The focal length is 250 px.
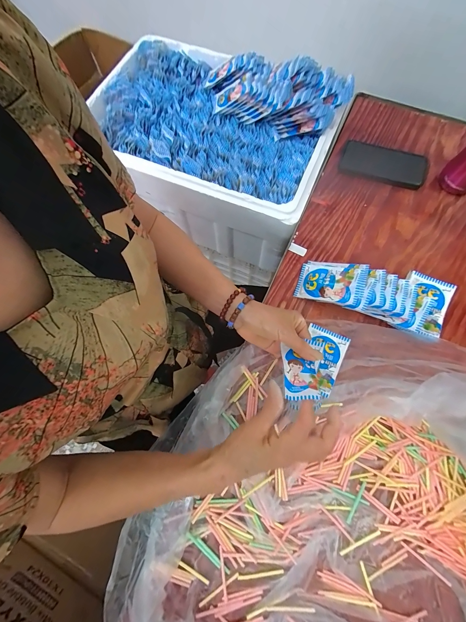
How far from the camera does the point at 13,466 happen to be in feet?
0.620

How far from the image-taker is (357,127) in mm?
572

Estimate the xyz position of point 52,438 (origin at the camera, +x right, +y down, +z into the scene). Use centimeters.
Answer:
(-15.5, 10.9, 21.5)

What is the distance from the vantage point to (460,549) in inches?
12.80

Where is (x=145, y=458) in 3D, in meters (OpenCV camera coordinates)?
(-0.111, 0.187, 0.320)

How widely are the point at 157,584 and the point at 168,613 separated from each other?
0.126ft

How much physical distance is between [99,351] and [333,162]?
1.891 ft

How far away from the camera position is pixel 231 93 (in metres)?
0.585

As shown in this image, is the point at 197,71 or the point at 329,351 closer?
the point at 329,351

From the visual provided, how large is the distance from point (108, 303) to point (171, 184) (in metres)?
0.388

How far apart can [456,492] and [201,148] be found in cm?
77.4

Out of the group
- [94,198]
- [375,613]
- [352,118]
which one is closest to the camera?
[94,198]

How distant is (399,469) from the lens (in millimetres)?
365

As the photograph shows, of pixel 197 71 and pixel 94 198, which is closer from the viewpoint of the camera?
pixel 94 198

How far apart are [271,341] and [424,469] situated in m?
0.283

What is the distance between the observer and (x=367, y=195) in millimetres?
513

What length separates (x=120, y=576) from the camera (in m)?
0.303

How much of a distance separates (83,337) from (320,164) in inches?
22.14

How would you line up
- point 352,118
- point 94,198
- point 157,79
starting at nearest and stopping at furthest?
point 94,198 < point 352,118 < point 157,79

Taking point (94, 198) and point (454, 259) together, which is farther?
point (454, 259)

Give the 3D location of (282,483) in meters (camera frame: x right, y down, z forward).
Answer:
(0.070, 0.246, 0.358)

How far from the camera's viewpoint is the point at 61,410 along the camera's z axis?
20.2 cm

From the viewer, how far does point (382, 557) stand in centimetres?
34.1
